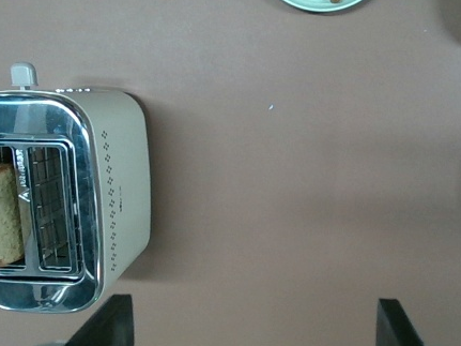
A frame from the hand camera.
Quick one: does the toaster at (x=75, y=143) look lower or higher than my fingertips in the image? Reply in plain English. The toaster at (x=75, y=143) is higher in the image.
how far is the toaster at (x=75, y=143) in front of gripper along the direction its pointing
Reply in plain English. Projected onto the approach axis, the distance from the fingertips to the toaster at (x=75, y=143) comes to 27.0 cm.
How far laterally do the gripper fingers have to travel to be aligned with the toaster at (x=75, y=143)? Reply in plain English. Laterally, the toaster at (x=75, y=143) lies away from the gripper tips by 20.4 cm to the left.
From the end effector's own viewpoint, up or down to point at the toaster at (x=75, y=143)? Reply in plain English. To face the toaster at (x=75, y=143) head-on, the arm should shift in its camera frame up.
